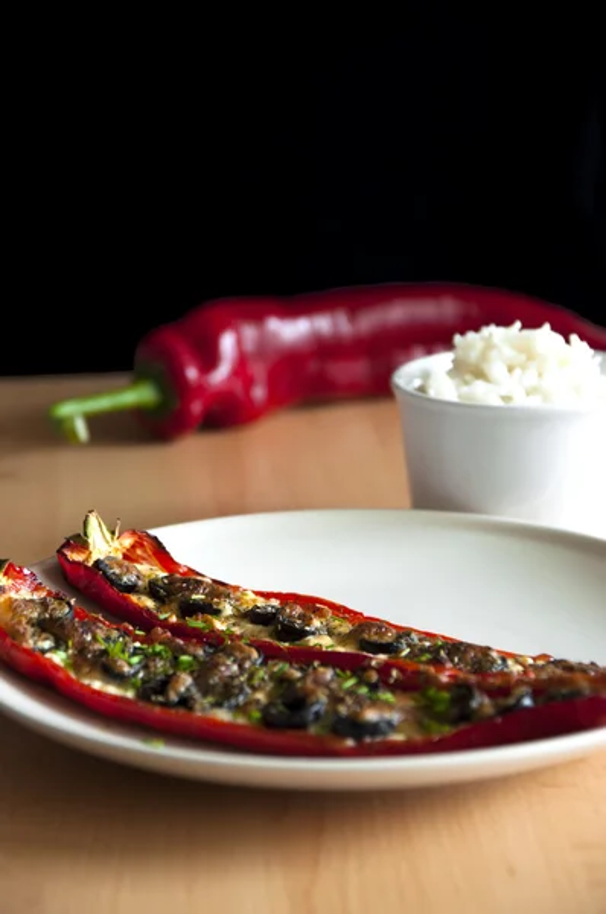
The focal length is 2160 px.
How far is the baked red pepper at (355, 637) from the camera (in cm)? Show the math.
Edges: (81, 524), (605, 681)
True size ≈ 17.3 cm
Size in pixels = √((605 - 81)² + (681 - 524)²) = 547 px
Depth = focal length × true size / size in pixels = 2160 × 17.3 / 547 = 68.3 cm
